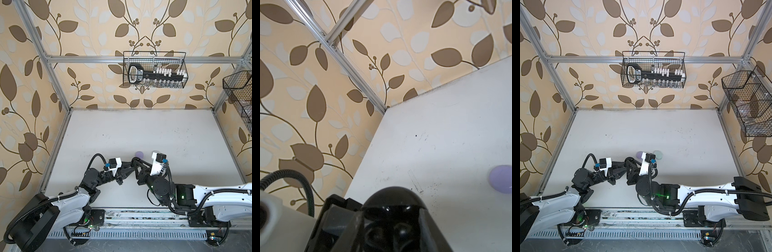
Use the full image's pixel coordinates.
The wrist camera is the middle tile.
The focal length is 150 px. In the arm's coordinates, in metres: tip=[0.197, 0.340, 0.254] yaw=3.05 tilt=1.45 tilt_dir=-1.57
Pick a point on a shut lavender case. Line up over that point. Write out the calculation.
Shut lavender case: pixel (505, 178)
Going straight down, the gripper lands at: (398, 225)
Gap right in the picture ≈ 0.089 m
Gap up in the picture ≈ 0.140 m
Picture right, in the arm's axes = (cos(yaw), sin(yaw)) = (cos(3.05), sin(3.05)) = (-0.996, 0.091)
Picture up, in the arm's axes = (-sin(yaw), cos(yaw)) = (-0.091, -0.996)
Move = gap right · picture right + gap up · picture up = 0.089 · (-0.996, 0.091) + 0.140 · (-0.091, -0.996) = (-0.101, -0.131) m
New position = tip + move = (0.197, 0.340) + (-0.101, -0.131) = (0.096, 0.209) m
Distance to move = √((-0.101)² + (-0.131)²) = 0.165 m
Already lined up (within 0.02 m)? 0.165 ≥ 0.02, so no
